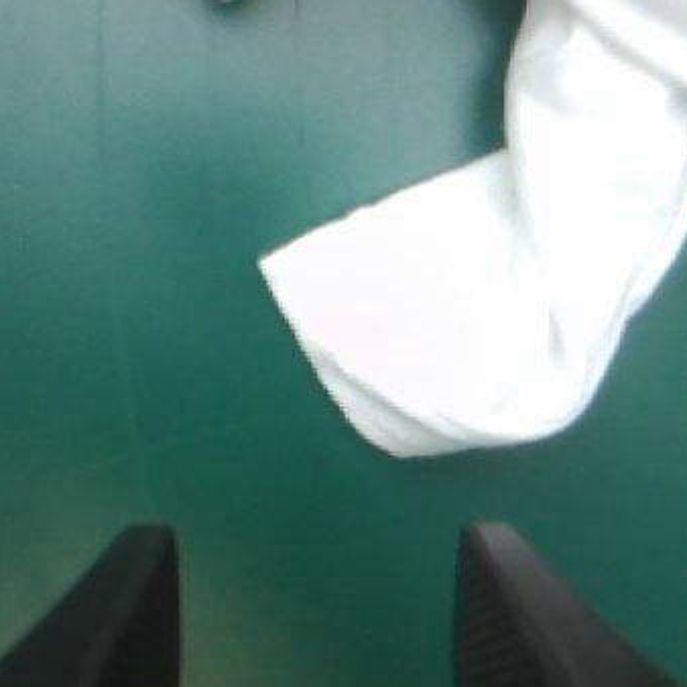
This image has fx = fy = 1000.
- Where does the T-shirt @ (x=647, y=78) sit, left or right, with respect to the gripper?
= right
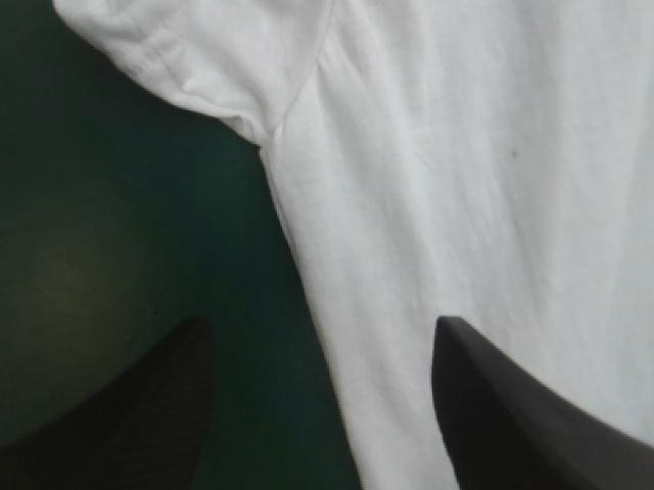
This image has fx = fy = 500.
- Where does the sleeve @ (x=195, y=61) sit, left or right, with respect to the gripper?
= left
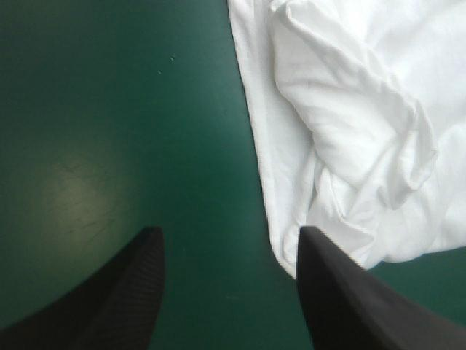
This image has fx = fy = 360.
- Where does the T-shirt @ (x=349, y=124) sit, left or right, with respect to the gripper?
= right
